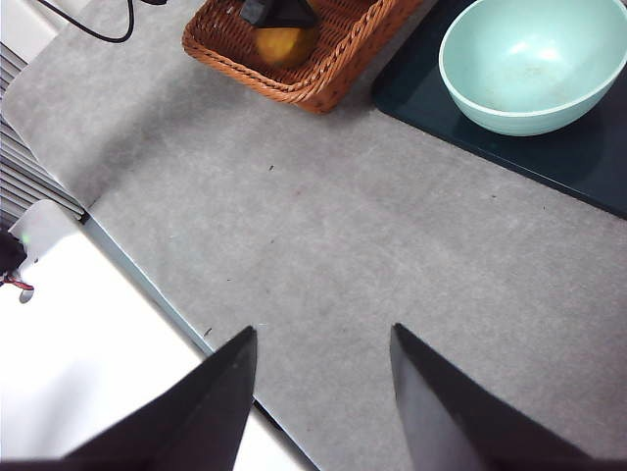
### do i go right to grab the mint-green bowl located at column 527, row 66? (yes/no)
Yes.

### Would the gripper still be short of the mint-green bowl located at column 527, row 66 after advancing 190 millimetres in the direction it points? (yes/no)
Yes.

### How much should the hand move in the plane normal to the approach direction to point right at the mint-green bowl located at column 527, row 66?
Right 164 millimetres; up 69 millimetres.

